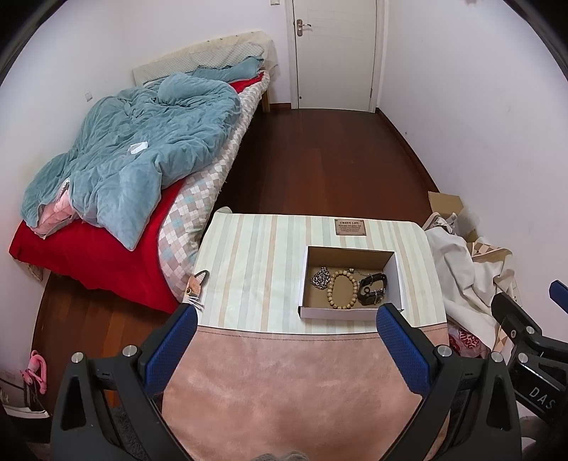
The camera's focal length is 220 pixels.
Prompt: How far does the counter at (248, 255) lie from the point of view of this shot?
Response: approx. 484 mm

Prompt: whats closer to the camera the surface at (110, 193) or the surface at (377, 380)
Response: the surface at (377, 380)

Prompt: Distance from the surface at (110, 193) to the counter at (248, 255)?
Response: approx. 433 mm

Prompt: i need the depth for the surface at (370, 116)
Response: approx. 1946 mm

Prompt: For this photo, is the surface at (444, 181) or the surface at (382, 146) closer to the camera?
Response: the surface at (444, 181)

